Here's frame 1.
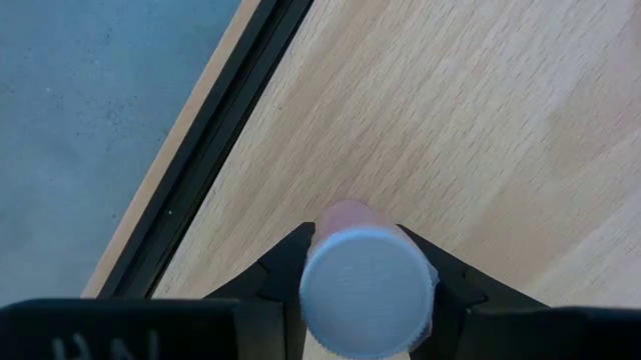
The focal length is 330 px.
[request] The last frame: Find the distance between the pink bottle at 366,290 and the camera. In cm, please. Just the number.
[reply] 6.4
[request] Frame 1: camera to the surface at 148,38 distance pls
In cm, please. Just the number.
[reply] 89.1
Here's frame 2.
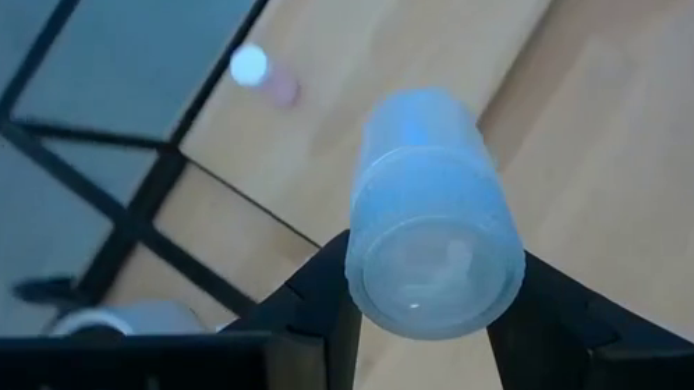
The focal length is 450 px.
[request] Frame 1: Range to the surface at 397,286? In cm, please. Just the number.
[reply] 6.4
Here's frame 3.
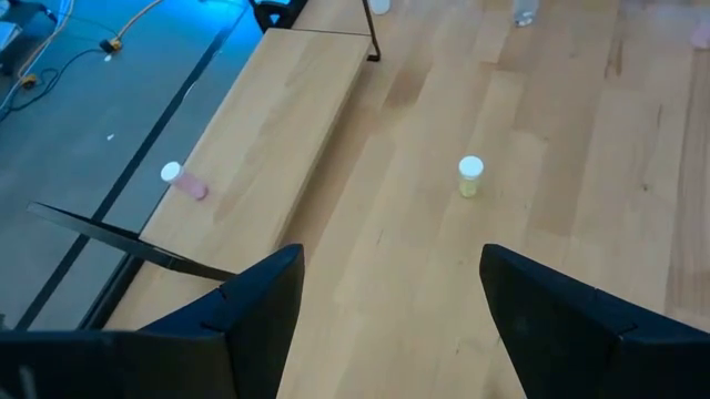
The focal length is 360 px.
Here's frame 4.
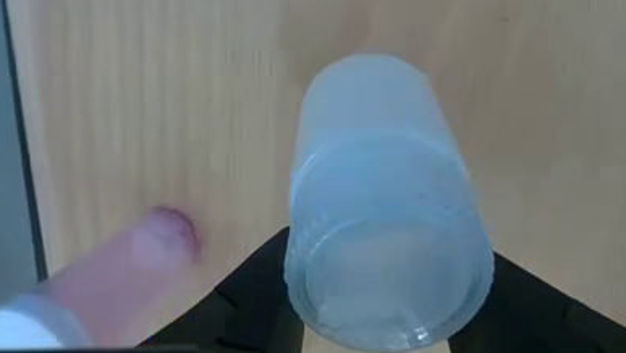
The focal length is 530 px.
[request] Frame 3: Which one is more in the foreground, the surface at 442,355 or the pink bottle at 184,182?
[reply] surface at 442,355
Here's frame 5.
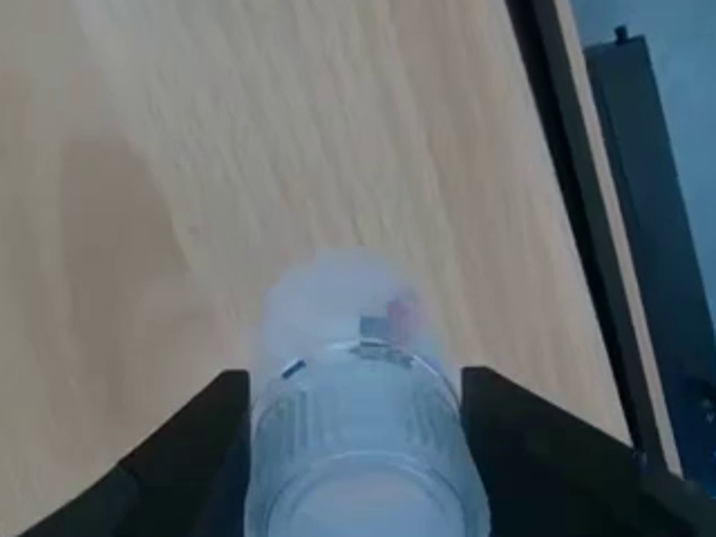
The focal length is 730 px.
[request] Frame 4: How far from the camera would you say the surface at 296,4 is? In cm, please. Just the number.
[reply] 14.0
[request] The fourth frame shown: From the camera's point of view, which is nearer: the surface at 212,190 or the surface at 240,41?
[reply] surface at 240,41
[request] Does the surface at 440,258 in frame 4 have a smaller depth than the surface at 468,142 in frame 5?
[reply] Yes.
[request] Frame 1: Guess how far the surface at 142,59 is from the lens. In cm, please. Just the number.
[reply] 89.9
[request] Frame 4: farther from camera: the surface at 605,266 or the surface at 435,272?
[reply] surface at 605,266
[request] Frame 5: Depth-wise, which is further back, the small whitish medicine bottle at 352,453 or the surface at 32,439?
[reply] surface at 32,439
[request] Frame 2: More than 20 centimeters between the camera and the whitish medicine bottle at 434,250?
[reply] No.
